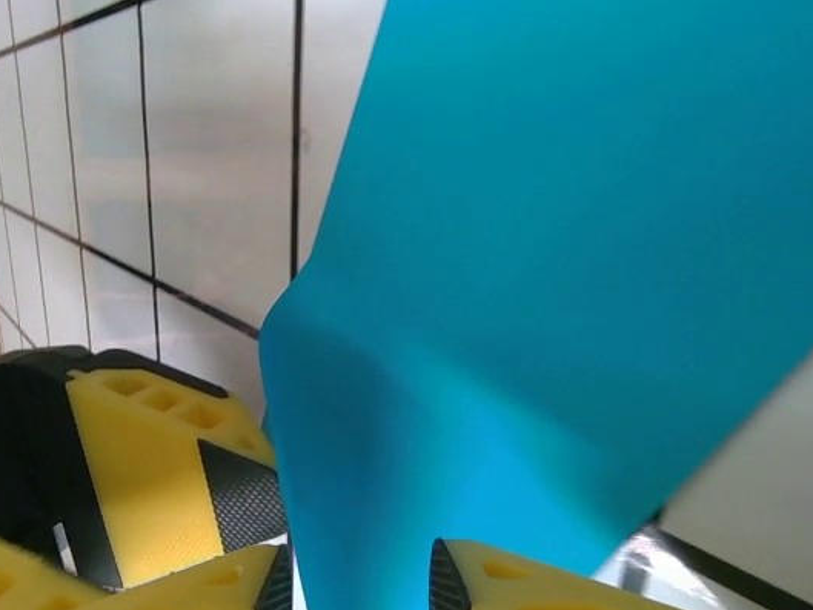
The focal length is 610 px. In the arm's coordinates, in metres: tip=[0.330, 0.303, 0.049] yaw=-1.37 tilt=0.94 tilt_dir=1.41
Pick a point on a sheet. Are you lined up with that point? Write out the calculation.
Sheet: pixel (549, 281)
Where the gripper would land if it went straight down: (512, 506)
Offset right in the picture ≈ 0.008 m
Offset up in the picture ≈ 0.042 m
Picture right, in the arm's axes = (cos(yaw), sin(yaw)) = (cos(-1.37), sin(-1.37)) = (0.199, -0.980)
Picture up, in the arm's axes = (-sin(yaw), cos(yaw)) = (0.980, 0.199)
Move = offset right × picture right + offset up × picture up = 0.008 × (0.199, -0.980) + 0.042 × (0.980, 0.199) = (0.043, 0.001) m
New position = tip + move = (0.330, 0.303) + (0.043, 0.001) = (0.373, 0.304) m
Distance to move = √(0.043² + 0.001²) = 0.043 m
Lined up (within 0.02 m)? 0.043 ≥ 0.02, so no
